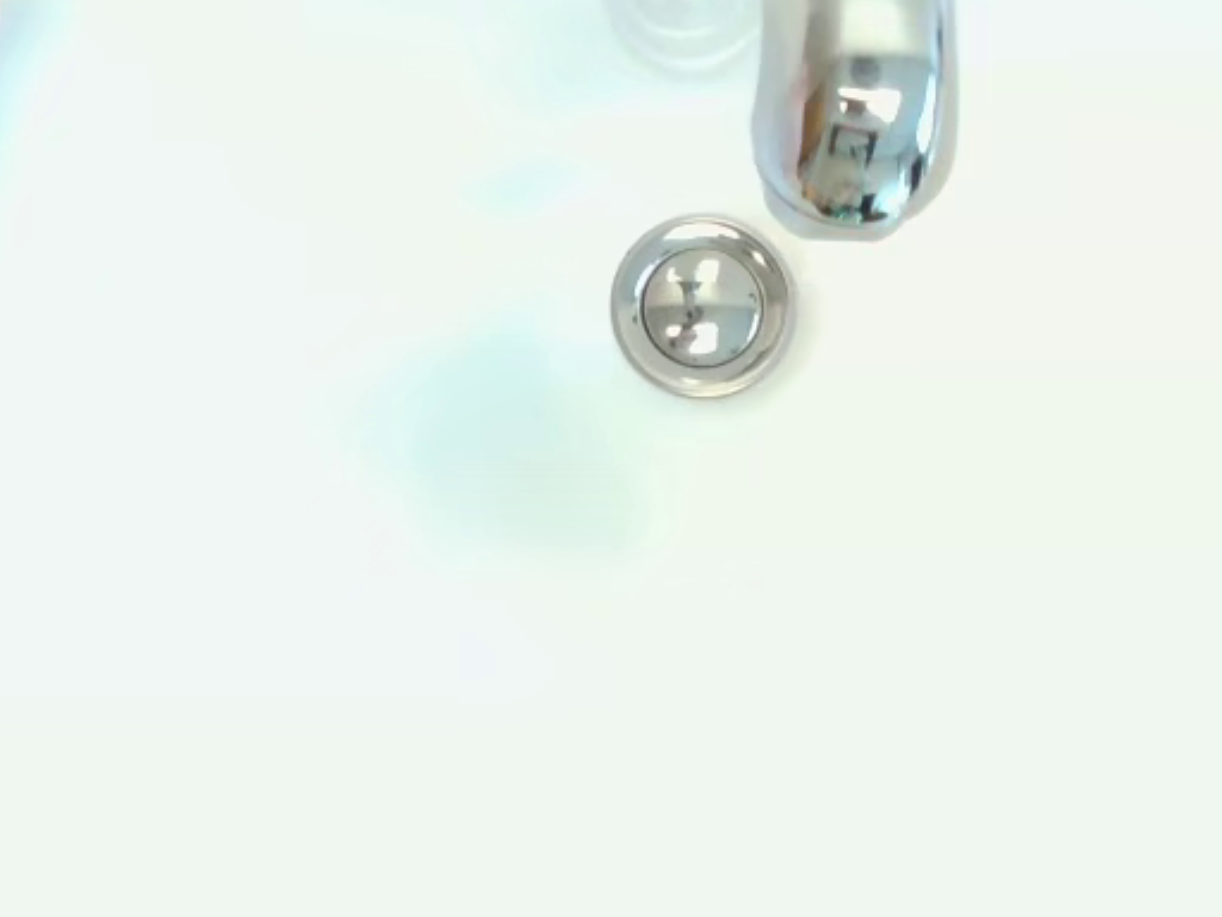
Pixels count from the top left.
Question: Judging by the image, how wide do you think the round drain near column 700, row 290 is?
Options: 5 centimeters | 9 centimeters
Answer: 5 centimeters

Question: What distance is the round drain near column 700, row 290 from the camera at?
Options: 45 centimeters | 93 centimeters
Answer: 45 centimeters

